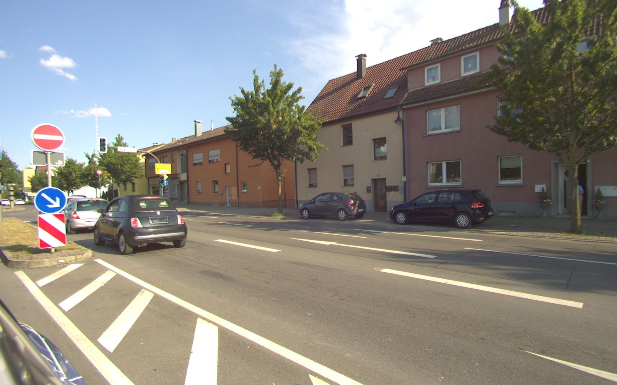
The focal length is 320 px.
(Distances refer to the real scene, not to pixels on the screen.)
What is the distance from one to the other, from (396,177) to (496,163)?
5.18 metres

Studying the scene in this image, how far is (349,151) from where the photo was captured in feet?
68.7

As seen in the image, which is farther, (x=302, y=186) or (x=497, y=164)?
(x=302, y=186)

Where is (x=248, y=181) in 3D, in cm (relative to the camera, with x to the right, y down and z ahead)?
(-515, -91, 2969)

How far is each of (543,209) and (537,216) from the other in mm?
352

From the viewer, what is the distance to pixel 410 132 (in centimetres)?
1796

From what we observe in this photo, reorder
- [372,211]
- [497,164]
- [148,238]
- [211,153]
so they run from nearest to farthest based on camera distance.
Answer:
[148,238]
[497,164]
[372,211]
[211,153]

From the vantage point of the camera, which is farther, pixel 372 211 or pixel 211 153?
pixel 211 153

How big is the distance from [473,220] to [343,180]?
34.5 feet

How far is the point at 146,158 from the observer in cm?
4550

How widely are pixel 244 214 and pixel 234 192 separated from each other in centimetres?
878

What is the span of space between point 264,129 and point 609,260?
52.3ft

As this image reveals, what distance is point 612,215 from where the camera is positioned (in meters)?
12.2

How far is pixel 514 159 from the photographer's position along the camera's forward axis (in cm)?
1463

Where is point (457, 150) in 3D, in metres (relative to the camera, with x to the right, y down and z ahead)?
(7.75, -2.00, 16.16)

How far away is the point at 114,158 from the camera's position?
128 feet

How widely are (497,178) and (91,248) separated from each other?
16.3 m

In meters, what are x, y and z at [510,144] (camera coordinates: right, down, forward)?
(9.38, -2.07, 14.52)

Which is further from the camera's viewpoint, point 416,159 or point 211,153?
point 211,153

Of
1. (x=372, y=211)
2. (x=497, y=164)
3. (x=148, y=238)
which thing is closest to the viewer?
(x=148, y=238)

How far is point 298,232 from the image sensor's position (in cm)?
1234

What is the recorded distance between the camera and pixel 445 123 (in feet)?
55.3

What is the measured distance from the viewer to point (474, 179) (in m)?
15.6
